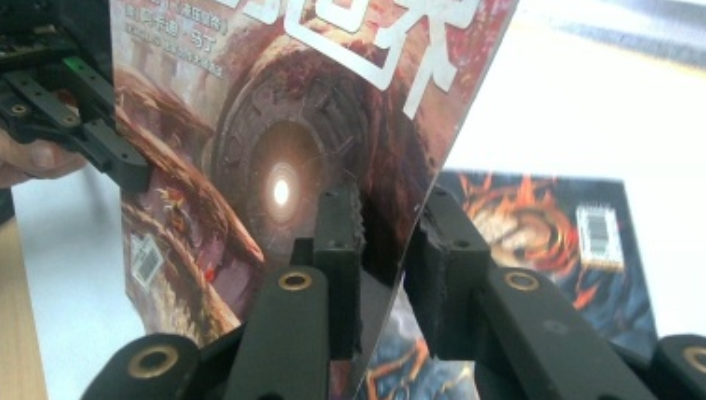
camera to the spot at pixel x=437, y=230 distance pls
8.1 centimeters

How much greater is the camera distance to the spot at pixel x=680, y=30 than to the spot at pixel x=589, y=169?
111.5 centimeters

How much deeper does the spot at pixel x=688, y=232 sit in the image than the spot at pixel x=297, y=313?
18.1 centimeters

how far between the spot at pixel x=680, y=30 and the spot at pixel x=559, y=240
167.0 centimeters

